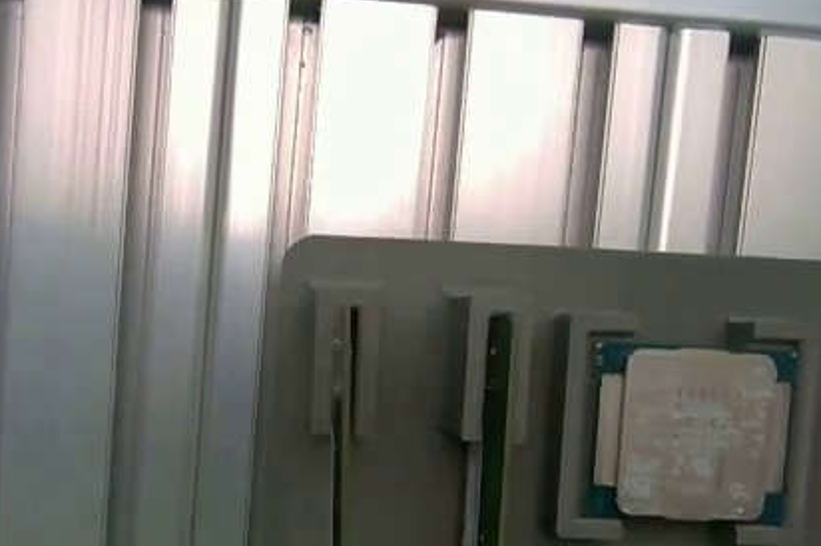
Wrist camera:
Operator: How wide is the square silver processor, for grasping purposes (meters)?
Robot: Approximately 0.048 m.
Operator: Give the depth of the square silver processor relative to the camera. Measure in meters.
Robot: Estimated at 0.198 m.
